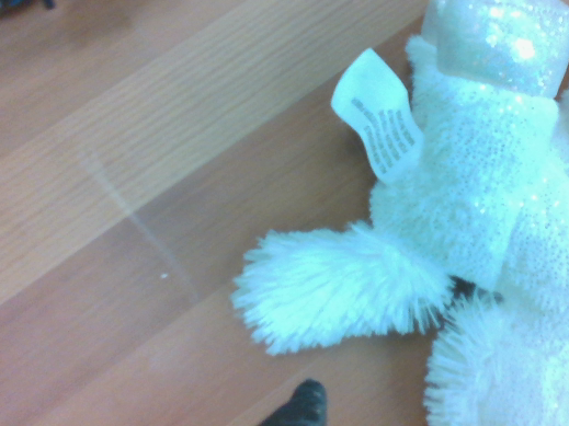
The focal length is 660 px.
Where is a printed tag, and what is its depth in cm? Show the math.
Pixel: (378, 117)
Edges: (355, 131), (408, 96)
Span in pixels = √((408 − 355)² + (131 − 96)²) = 64 px
Real span ≈ 2.6 cm
Distance = focal length × real span ÷ span in pixels = 660 × 2.6 ÷ 64 = 26.8 cm
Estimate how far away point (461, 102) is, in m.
0.25
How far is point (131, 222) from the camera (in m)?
0.30
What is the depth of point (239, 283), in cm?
29.3
